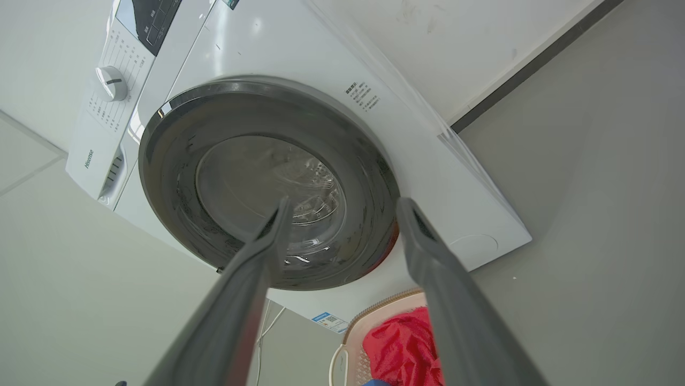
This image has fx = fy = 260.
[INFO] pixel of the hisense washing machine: (x=428, y=161)
